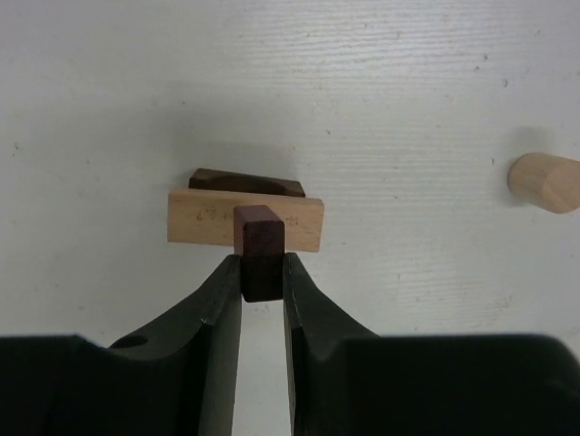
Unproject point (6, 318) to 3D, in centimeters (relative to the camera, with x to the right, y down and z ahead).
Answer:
(-17.8, 6.3, 24.8)

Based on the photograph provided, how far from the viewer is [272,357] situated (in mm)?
270

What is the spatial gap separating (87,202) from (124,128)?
0.05m

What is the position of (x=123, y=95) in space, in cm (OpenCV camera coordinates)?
(-9.0, -6.6, 21.4)

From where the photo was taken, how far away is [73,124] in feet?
0.71

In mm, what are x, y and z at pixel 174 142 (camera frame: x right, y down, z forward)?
(-65, -42, 223)

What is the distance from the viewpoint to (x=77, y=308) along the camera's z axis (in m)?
0.25

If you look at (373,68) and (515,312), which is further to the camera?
(515,312)

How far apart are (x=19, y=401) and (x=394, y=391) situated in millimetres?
29

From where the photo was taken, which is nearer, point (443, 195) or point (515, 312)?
point (443, 195)

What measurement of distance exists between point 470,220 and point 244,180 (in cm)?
14.0

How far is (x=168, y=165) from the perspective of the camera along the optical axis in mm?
227

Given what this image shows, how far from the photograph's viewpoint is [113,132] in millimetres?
219

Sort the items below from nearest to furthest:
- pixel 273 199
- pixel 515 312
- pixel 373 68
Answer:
pixel 273 199 → pixel 373 68 → pixel 515 312

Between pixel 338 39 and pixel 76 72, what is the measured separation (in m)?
0.14

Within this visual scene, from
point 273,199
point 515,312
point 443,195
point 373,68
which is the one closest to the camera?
point 273,199

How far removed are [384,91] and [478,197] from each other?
0.284ft

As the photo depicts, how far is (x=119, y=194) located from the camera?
230mm

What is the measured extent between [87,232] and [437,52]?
0.22m

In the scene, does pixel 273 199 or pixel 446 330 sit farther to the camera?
pixel 446 330

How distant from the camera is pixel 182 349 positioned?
0.07 meters

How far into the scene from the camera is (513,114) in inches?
9.16

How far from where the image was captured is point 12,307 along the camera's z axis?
0.25m
